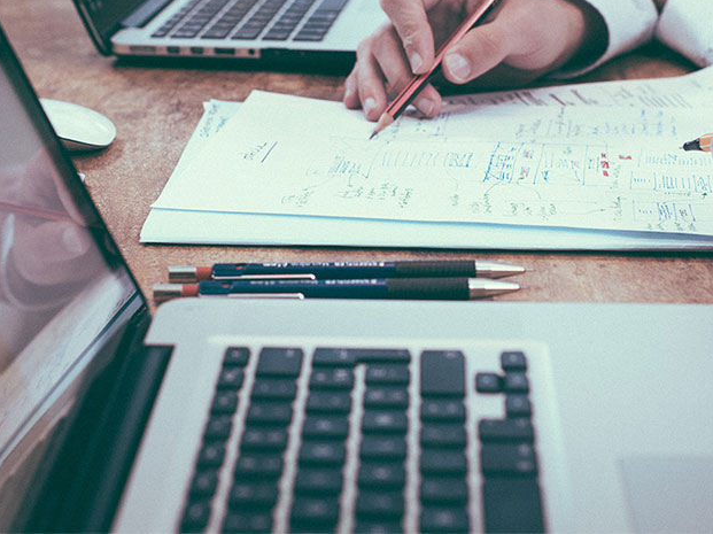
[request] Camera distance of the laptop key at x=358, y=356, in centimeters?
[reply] 44.7
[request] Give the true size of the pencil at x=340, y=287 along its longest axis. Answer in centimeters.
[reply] 15.0
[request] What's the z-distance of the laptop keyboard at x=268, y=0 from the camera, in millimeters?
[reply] 767
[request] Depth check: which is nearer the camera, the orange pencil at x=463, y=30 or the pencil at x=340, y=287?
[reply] pencil
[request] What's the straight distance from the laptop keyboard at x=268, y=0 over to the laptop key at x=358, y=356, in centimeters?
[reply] 36.3
